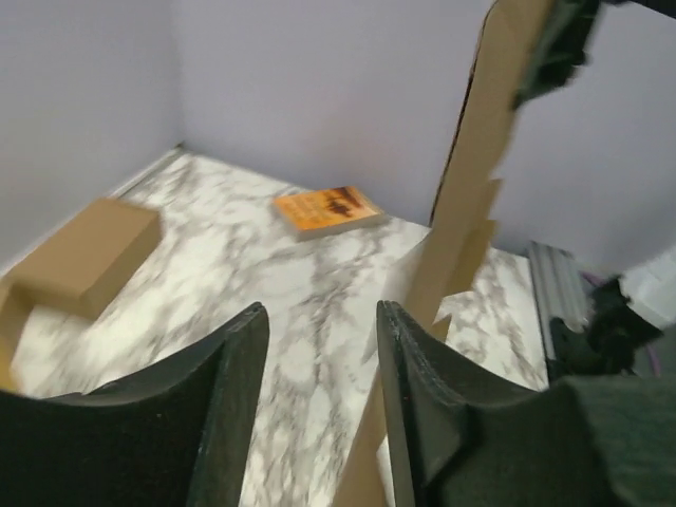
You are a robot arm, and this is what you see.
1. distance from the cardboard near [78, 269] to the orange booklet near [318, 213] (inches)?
Going straight from the cardboard near [78, 269] to the orange booklet near [318, 213] covers 14.7 in.
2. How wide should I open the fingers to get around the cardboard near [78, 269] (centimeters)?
The span of the cardboard near [78, 269] from edge to edge is 11.3 cm.
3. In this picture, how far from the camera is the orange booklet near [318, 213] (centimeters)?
From the lens, the orange booklet near [318, 213] is about 72.7 cm away.
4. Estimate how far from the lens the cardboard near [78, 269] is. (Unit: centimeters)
Relative to the camera, the cardboard near [78, 269] sits at a depth of 48.9 cm.
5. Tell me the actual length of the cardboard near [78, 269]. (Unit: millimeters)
Based on the photo, the length of the cardboard near [78, 269] is estimated at 186 mm.
